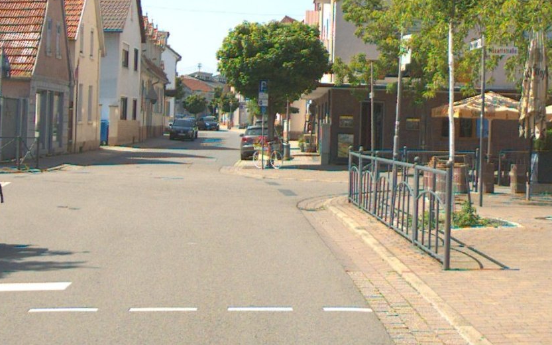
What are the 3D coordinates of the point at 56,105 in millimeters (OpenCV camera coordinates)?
(-8485, -2479, 41451)

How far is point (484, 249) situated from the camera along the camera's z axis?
1226cm

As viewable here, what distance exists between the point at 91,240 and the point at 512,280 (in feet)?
20.1

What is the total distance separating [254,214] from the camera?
1798 cm

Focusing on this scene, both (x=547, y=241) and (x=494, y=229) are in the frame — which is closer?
(x=547, y=241)

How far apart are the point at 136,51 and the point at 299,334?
58.4 meters

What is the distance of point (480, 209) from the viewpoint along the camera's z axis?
18.0 meters

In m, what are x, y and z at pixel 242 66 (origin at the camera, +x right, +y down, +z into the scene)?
(-1.16, -3.59, 37.86)

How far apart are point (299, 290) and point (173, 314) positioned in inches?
64.1

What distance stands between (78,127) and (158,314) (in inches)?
1530

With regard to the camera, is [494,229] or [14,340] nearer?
[14,340]

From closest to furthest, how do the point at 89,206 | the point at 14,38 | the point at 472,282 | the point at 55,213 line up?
the point at 472,282 → the point at 55,213 → the point at 89,206 → the point at 14,38

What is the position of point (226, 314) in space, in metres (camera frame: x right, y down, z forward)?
(-0.37, 1.02, 8.15)

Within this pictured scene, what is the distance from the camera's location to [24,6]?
39106 mm

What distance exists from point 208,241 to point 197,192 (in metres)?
9.54

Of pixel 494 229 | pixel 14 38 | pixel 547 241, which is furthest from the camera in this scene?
pixel 14 38

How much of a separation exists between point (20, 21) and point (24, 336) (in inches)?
1292

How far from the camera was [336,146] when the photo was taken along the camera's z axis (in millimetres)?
40410

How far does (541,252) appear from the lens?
11926 mm

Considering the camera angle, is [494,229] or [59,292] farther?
[494,229]

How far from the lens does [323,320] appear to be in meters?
7.95

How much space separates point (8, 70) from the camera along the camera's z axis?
109ft

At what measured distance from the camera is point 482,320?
25.9 ft
